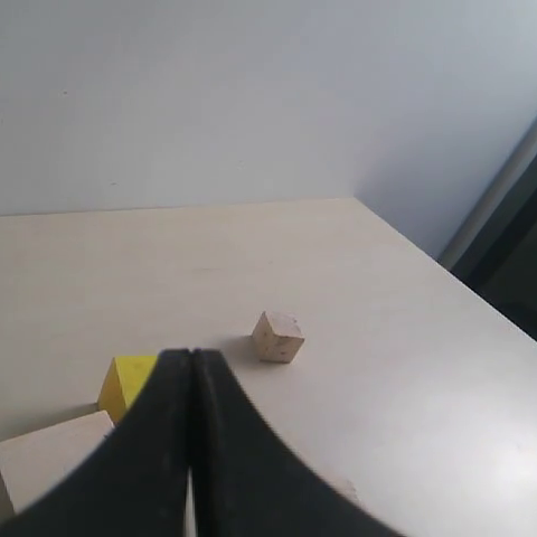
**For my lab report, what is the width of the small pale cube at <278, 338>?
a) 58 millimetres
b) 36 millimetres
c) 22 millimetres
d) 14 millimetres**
a

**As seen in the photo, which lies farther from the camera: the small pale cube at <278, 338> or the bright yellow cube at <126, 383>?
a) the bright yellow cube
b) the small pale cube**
b

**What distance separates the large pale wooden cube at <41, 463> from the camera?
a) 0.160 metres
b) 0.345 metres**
b

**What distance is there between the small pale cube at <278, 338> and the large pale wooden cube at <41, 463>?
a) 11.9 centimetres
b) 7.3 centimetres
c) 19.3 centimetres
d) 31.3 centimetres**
d

